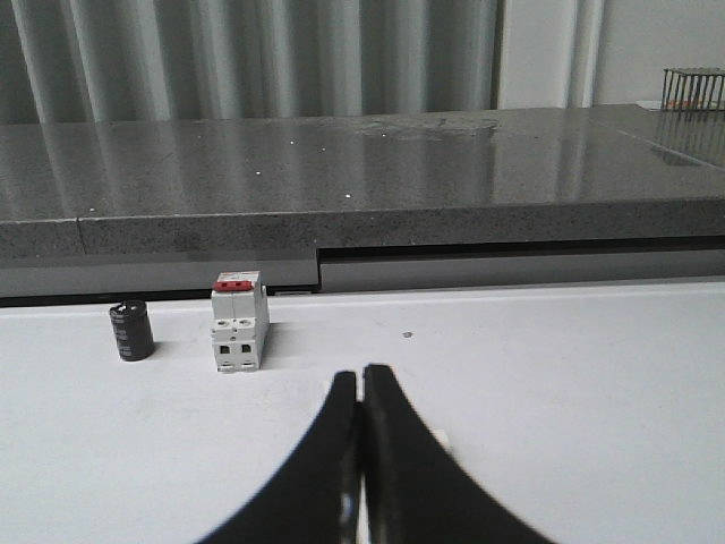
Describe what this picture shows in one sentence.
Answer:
A dark gripper points over a white surface holding a small black cylinder and a white and grey block with a red top, with a dark, shiny stone-like slab and a grey corrugated panel behind them.
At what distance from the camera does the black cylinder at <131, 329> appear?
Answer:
approximately 18.6 inches
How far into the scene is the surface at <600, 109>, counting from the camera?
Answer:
approximately 41.6 inches
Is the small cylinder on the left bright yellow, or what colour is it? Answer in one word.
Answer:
Black
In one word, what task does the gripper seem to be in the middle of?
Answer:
Reaching
